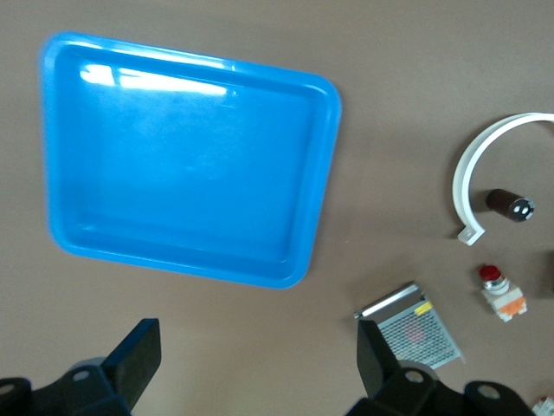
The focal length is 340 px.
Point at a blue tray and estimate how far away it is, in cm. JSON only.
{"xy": [189, 160], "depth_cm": 42.1}
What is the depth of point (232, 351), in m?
0.510
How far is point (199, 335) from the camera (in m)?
0.502
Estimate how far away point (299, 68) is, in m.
0.387
